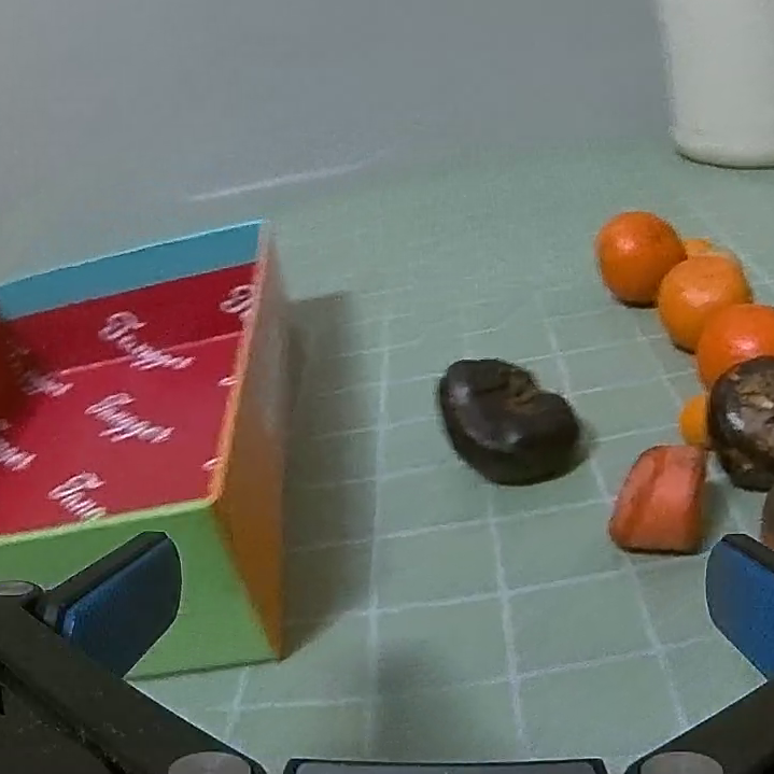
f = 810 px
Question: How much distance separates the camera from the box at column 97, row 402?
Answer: approximately 379 millimeters

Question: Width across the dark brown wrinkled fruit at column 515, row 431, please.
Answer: approximately 55 millimeters

